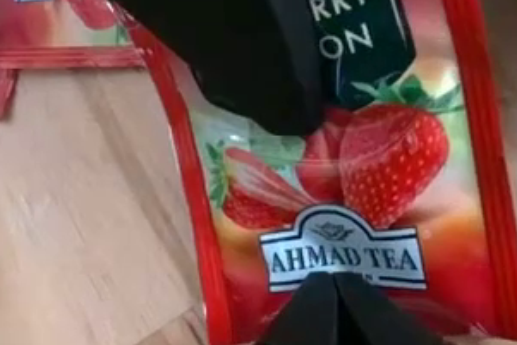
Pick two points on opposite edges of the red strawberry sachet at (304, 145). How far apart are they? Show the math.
True size: about 5.9 cm
Edge pixels: (181, 170), (494, 109)
Size in pixels = sqrt((494 - 181)^2 + (170 - 109)^2) = 319 px
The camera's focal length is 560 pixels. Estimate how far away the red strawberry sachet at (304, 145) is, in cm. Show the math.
Depth = focal length * true size / size in pixels = 560 * 5.9 / 319 = 10.4 cm
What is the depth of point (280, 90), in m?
0.09
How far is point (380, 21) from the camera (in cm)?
9.5
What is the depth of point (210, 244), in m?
0.11
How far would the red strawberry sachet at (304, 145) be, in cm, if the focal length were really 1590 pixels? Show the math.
Depth = focal length * true size / size in pixels = 1590 * 5.9 / 319 = 29.4 cm
